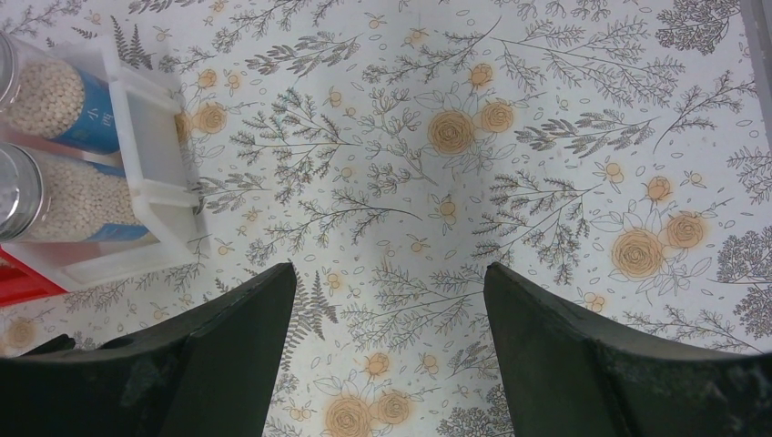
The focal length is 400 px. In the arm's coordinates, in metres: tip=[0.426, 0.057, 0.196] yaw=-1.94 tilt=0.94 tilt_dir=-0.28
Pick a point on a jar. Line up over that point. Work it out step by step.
Jar: at (55, 97)
Where the gripper would land: (417, 257)
Error right in the image ≈ -0.232 m
Error up in the image ≈ 0.110 m
Image right, in the arm's axes = (cos(yaw), sin(yaw)) = (cos(-1.94), sin(-1.94)) = (-0.361, -0.933)
Image up, in the arm's axes = (-sin(yaw), cos(yaw)) = (0.933, -0.361)
Move = error right · image right + error up · image up = -0.232 · (-0.361, -0.933) + 0.110 · (0.933, -0.361) = (0.186, 0.177) m
New position = tip + move = (0.426, 0.057) + (0.186, 0.177) = (0.612, 0.234) m
Distance to move = √(0.186² + 0.177²) = 0.257 m
Lined up already (within 0.02 m)? 0.257 ≥ 0.02, so no
